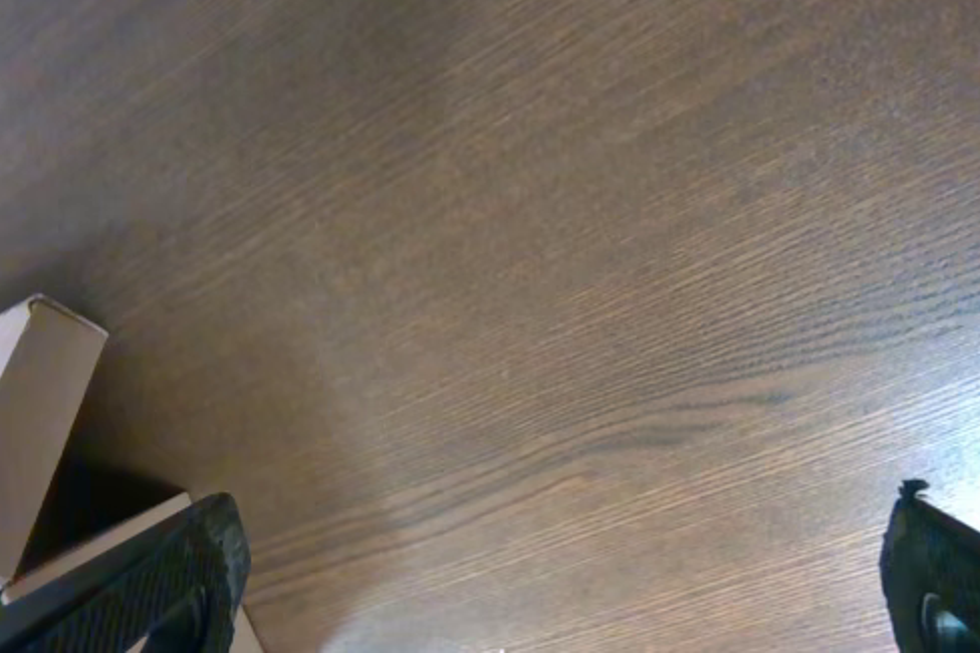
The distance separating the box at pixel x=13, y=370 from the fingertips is 34 centimeters.
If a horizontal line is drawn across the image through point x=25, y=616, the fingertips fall above it.
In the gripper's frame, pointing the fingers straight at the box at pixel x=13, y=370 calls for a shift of 27 centimeters to the left and 9 centimeters down.
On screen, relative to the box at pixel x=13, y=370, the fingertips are lower.
